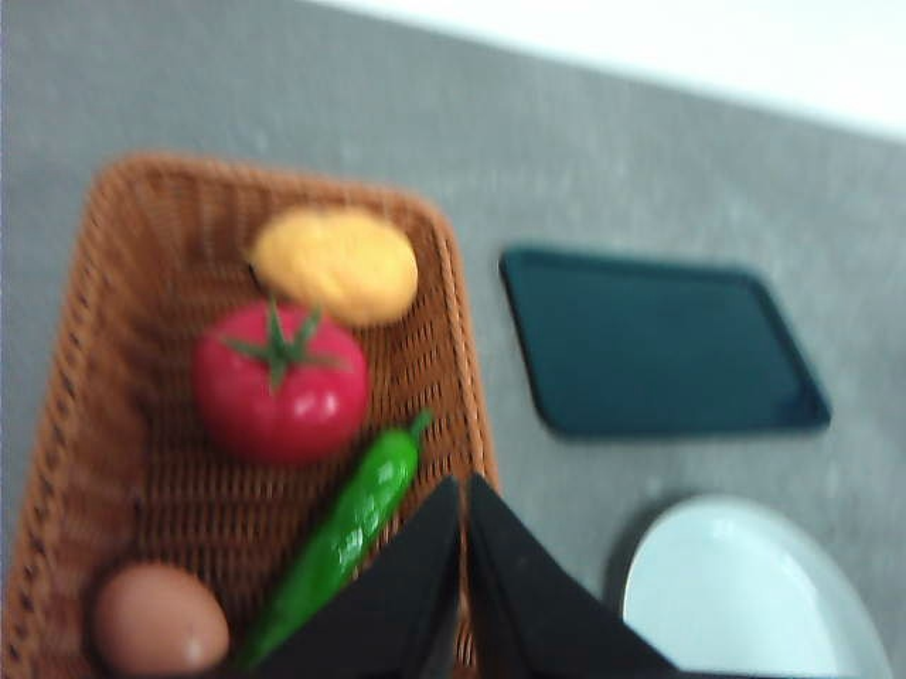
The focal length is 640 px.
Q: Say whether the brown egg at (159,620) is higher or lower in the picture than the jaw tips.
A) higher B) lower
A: B) lower
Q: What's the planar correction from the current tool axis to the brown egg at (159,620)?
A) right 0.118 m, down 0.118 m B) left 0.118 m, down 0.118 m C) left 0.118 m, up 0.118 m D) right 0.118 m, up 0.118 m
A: B) left 0.118 m, down 0.118 m
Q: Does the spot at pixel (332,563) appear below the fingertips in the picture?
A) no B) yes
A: B) yes
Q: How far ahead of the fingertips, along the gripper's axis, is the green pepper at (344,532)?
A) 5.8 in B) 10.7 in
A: A) 5.8 in
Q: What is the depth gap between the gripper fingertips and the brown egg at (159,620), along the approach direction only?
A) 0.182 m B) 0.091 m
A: B) 0.091 m
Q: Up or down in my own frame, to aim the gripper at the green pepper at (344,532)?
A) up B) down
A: B) down
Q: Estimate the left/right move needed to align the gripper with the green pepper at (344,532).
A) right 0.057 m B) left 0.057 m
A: B) left 0.057 m
